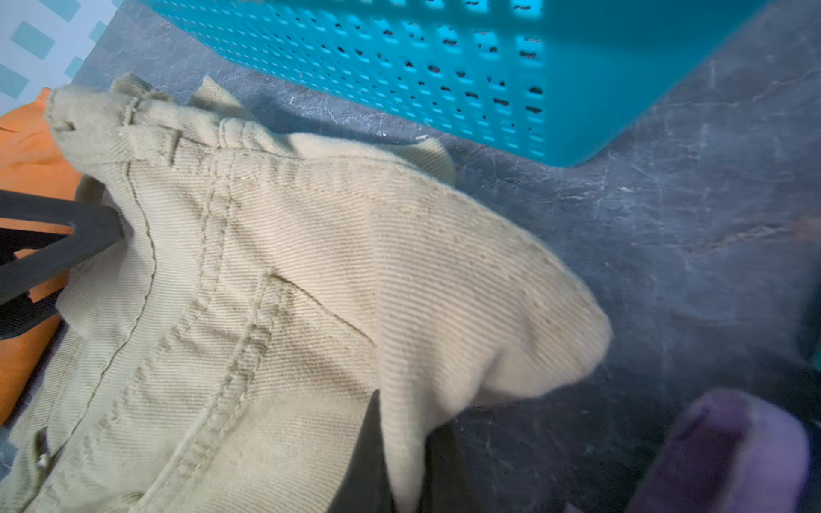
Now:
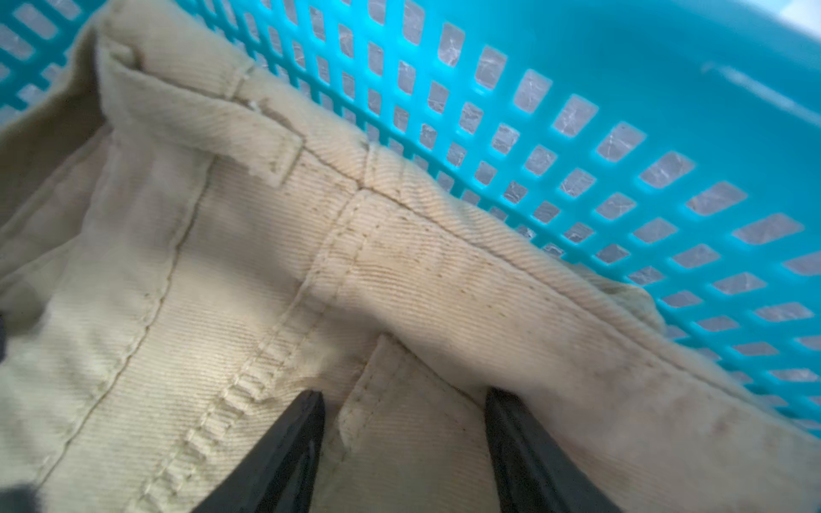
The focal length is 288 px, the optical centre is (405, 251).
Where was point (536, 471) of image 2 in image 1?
on the gripper
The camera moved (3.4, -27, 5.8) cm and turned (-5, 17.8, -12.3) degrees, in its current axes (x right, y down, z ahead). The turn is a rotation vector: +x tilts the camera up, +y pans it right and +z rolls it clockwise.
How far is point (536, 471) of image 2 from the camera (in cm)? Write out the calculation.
Same point in image 1: it moves with the camera, so can't triangulate
Estimated depth ≈ 6.4 cm
